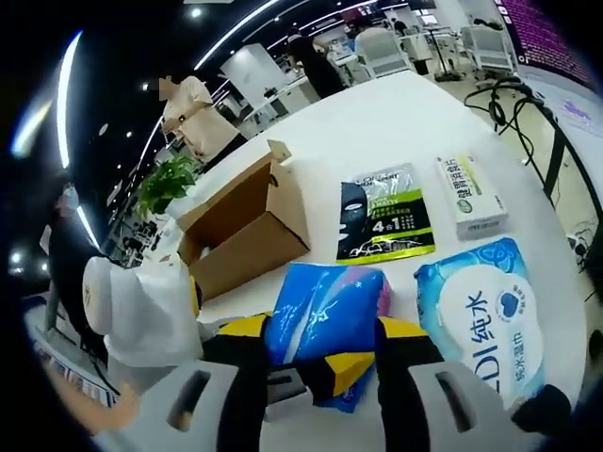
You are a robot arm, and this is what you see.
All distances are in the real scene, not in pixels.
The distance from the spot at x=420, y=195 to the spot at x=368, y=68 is 218.1 centimeters.
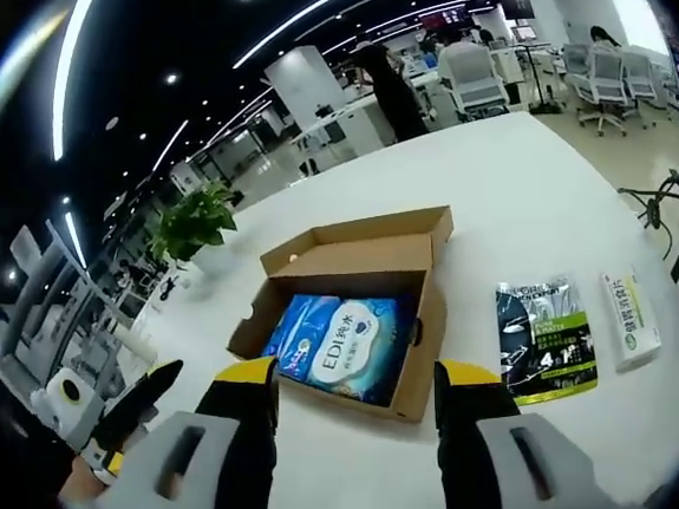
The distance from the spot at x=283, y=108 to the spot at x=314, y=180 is 521.2 centimeters.
